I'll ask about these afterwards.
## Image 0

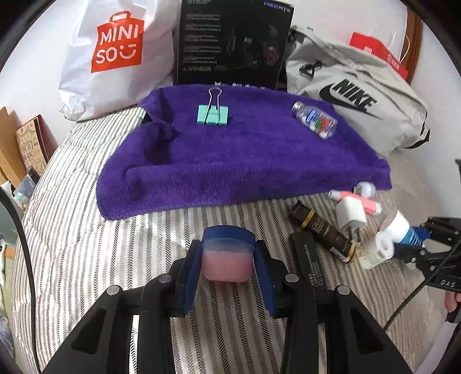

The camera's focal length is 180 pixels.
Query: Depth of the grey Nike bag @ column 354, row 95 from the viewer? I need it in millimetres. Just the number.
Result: 237
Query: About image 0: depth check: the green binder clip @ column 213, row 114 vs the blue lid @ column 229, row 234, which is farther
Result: green binder clip
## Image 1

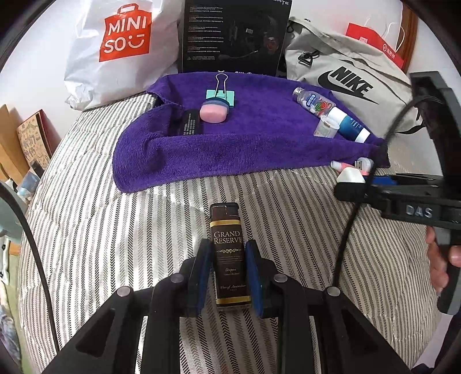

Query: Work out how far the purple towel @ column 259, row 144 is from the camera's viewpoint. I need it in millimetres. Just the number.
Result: 147
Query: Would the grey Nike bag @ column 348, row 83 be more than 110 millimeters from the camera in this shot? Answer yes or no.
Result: Yes
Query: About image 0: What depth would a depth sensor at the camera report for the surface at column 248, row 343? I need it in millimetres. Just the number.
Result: 91
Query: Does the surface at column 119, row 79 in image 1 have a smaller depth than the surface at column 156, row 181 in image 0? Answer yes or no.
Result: No
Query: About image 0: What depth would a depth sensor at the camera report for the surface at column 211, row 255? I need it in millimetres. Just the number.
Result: 104
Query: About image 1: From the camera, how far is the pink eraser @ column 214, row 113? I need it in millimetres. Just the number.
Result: 195
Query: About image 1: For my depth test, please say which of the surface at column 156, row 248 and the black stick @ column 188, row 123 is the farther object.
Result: black stick @ column 188, row 123
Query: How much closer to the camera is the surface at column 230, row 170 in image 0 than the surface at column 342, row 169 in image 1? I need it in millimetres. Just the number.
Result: 44
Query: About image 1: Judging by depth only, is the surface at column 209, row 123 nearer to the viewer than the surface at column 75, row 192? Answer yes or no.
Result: No
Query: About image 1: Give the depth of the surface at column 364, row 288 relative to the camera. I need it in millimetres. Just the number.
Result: 108
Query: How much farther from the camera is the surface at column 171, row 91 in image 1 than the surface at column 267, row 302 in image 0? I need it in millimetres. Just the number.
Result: 140
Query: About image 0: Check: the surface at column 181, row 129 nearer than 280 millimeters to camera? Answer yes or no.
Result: Yes
